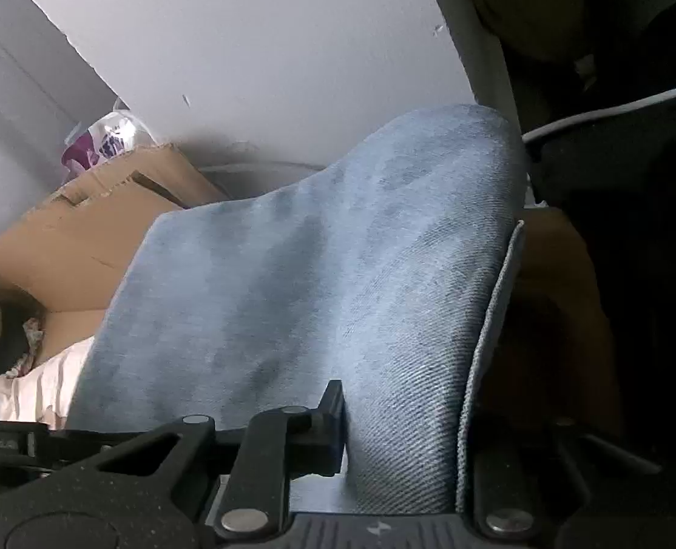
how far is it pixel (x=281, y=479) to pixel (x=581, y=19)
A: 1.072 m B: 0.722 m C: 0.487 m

C

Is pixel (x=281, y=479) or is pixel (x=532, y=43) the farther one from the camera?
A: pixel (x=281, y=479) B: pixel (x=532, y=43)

B

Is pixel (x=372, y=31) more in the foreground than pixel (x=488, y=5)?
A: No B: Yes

B

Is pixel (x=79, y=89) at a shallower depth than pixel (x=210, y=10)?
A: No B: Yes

A

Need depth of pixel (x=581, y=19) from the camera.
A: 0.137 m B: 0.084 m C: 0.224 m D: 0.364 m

D

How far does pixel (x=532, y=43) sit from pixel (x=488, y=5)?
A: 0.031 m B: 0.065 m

B

